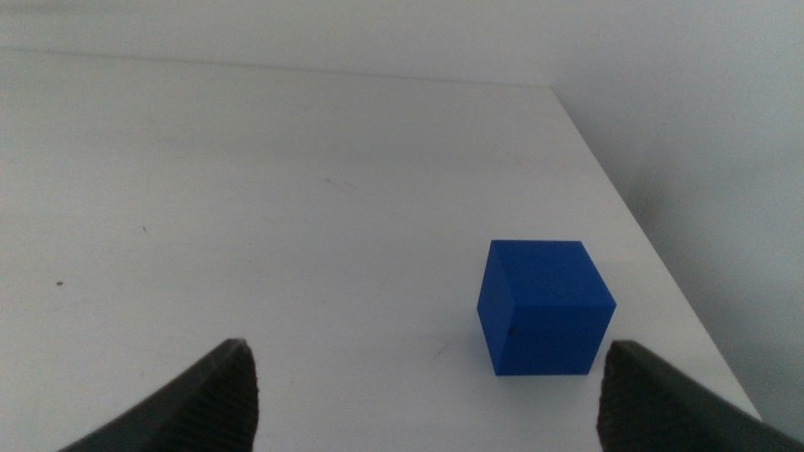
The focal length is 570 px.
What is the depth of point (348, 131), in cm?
51.2
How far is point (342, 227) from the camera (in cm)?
39.3
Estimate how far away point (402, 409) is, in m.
0.278
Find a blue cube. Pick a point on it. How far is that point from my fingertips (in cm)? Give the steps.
Where the fingertips would meet: at (433, 376), depth ≈ 11.9 cm
Blue cube: at (545, 305), depth ≈ 27.0 cm
Forward = object depth - fingertip depth = 27.0 - 11.9 = 15.1 cm
Right of the fingertips ≈ 6.1 cm
Down from the fingertips ≈ 0.7 cm
Distance = sqrt(forward^2 + right^2 + down^2) = sqrt(15.1^2 + 6.1^2 + 0.7^2) = 16.3 cm
